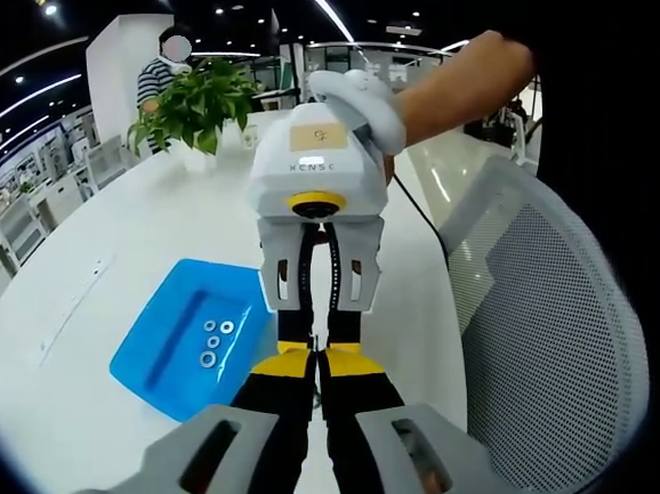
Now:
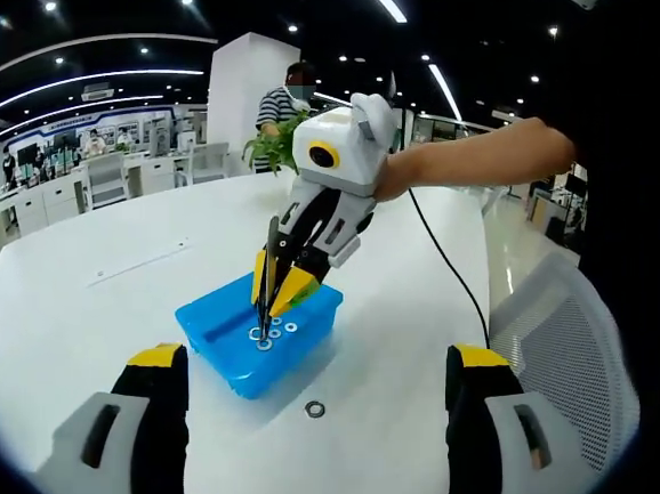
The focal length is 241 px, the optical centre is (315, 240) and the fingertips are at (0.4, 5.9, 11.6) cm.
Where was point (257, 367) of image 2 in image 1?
[210, 391]
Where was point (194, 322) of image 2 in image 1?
[132, 368]
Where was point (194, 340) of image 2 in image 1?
[138, 391]
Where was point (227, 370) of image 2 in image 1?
[181, 410]
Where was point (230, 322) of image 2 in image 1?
[167, 346]
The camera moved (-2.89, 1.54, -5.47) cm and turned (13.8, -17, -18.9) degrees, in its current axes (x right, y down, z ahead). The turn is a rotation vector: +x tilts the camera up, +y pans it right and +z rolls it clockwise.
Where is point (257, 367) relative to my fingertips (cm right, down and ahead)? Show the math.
Same point in image 1: (210, 391)
Lens distortion: too large to triangulate
Depth ≈ 18.2 cm
Right of the camera ≈ -5.0 cm
Down from the camera ≈ 11.0 cm
From the fingertips = (right, down, depth) - fingertips = (-5.0, 11.0, 18.2) - (0.4, 5.9, 11.6) = (-5.4, 5.1, 6.6) cm
Between the fingers? no
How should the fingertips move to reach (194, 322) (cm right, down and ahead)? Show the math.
Same point in image 1: (132, 368)
Lens distortion: noticeable, but triangulation still works here
With the camera's turn undone = (132, 368) rotated by (-13.8, 17, 18.9) degrees = (175, 364)
Parallax in y = 364 - 322 = 42 px
Pixels from centre = 364 - 240 = 124 px
Depth = (focal length · move down - pixels from centre · move ahead) / parallax = (241 · 1.54 - 124 · (-5.47)) / 42 = (371.14 - (-678.28)) / 42 = 1049.42 / 42 = 25.0 cm
Right of the camera ≈ -14.4 cm
Down from the camera ≈ 9.8 cm
From the fingertips = (right, down, depth) - fingertips = (-14.4, 9.8, 25.0) - (0.4, 5.9, 11.6) = (-14.8, 3.9, 13.4) cm
Between the fingers? no
